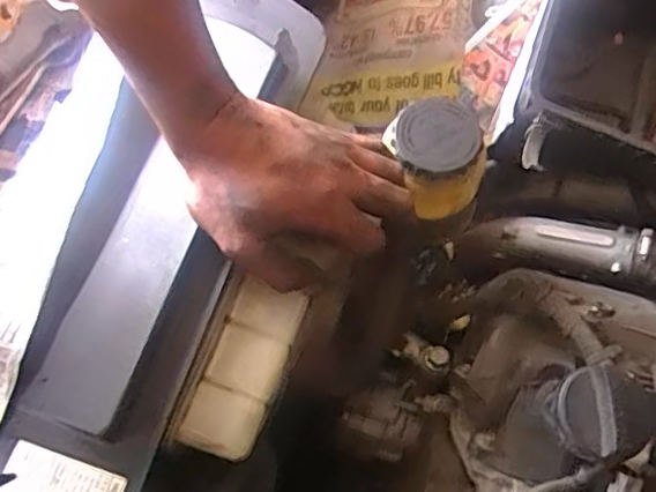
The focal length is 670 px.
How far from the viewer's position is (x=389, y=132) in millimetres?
498

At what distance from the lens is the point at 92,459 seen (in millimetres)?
401

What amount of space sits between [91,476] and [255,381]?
11.3 cm

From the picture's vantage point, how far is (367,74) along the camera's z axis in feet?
2.46

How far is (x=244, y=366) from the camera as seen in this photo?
43.9cm

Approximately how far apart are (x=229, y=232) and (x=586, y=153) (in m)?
0.42

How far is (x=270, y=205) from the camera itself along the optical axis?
413mm

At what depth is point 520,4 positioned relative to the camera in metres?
0.66

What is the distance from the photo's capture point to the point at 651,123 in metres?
0.69

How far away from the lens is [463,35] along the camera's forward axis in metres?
0.70

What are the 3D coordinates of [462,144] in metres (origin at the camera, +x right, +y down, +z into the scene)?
(0.097, -0.073, 0.482)

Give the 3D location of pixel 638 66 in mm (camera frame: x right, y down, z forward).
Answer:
(326, -189, 702)

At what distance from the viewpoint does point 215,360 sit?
0.44 metres

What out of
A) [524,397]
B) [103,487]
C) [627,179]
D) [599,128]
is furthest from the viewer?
[627,179]

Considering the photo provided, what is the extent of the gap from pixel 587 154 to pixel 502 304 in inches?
9.50

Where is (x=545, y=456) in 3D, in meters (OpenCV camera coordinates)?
(0.160, 0.155, 0.489)

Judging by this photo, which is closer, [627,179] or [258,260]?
[258,260]

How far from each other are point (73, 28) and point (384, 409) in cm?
46.0

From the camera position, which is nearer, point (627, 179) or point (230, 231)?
point (230, 231)

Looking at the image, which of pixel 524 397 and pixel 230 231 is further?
pixel 524 397

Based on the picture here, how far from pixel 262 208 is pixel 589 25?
0.46m

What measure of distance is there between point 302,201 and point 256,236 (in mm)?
36

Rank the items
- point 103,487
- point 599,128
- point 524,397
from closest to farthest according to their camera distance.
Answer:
point 103,487
point 524,397
point 599,128
